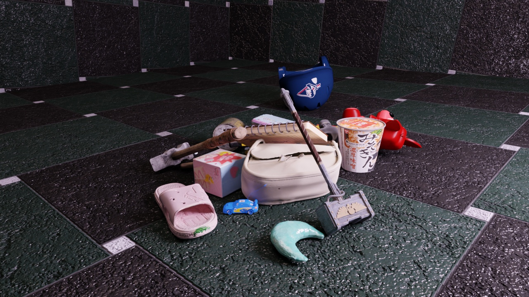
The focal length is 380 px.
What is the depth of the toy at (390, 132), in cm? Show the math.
Edges: (343, 111), (421, 147)
Physical size across the view ≈ 24.8 cm
Apparent size = √((421 - 343)² + (147 - 111)²) = 86 px
Depth = focal length · physical size / apparent size = 380 · 24.8 / 86 = 109.6 cm
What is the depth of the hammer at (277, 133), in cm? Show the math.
Edges: (232, 143), (337, 140)
Physical size across the view ≈ 30.8 cm
Apparent size = √((337 - 232)² + (143 - 140)²) = 105 px
Depth = focal length · physical size / apparent size = 380 · 30.8 / 105 = 111.5 cm
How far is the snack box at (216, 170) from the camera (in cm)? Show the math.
Edges: (192, 160), (244, 160)
Physical size across the view ≈ 12.3 cm
Apparent size = 244 - 192 = 52 px
Depth = focal length · physical size / apparent size = 380 · 12.3 / 52 = 89.9 cm
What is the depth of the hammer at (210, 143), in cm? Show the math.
Edges: (151, 165), (245, 128)
Physical size across the view ≈ 25.1 cm
Apparent size = √((245 - 151)² + (165 - 128)²) = 101 px
Depth = focal length · physical size / apparent size = 380 · 25.1 / 101 = 94.4 cm
